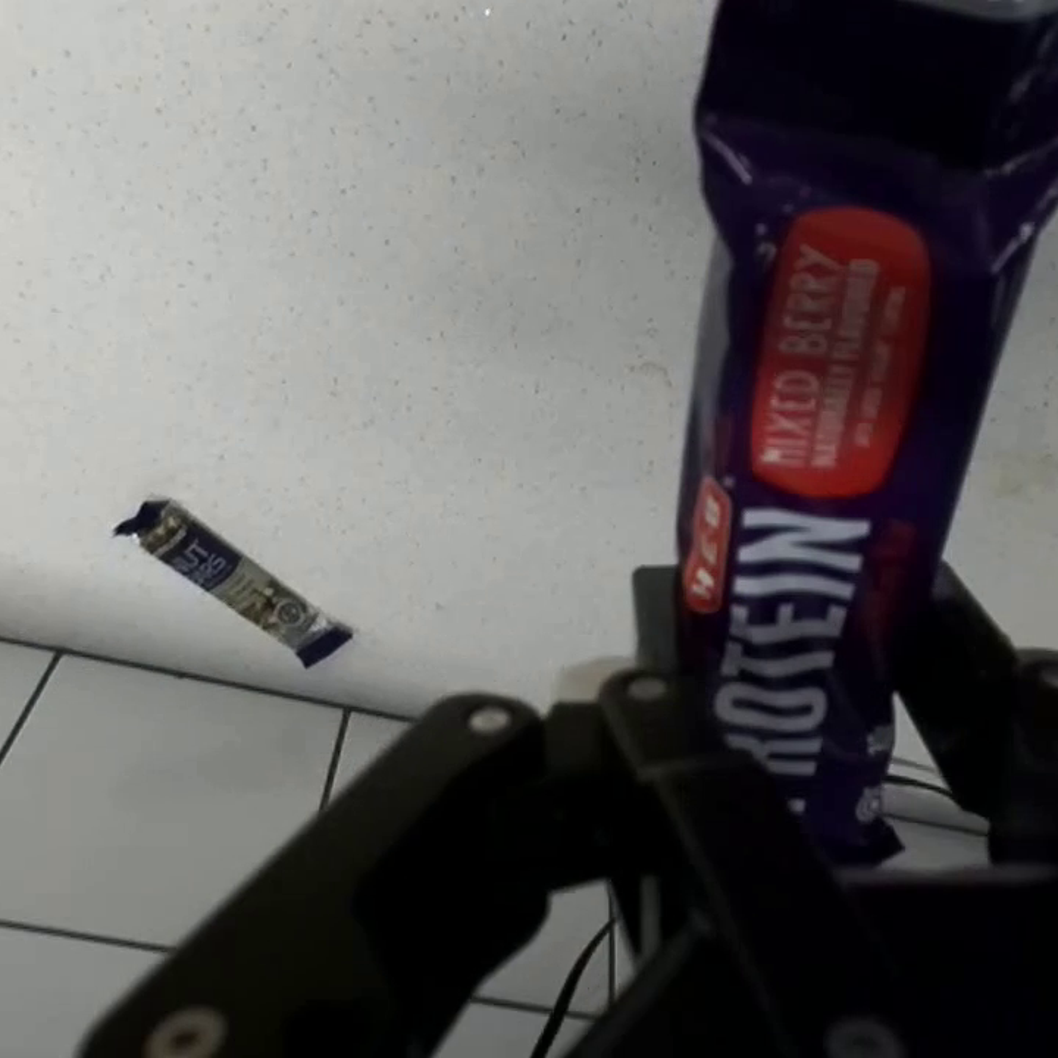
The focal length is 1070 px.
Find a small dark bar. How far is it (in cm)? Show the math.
Location: (235, 582)
Opposite edges: (137, 512), (334, 651)
Apparent size = √((334 − 137)² + (651 − 512)²) = 241 px
True size ≈ 16.1 cm
Depth = focal length × true size / apparent size = 1070 × 16.1 / 241 = 71.5 cm
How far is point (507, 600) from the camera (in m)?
0.720
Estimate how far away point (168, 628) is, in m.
0.738
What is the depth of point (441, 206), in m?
0.554
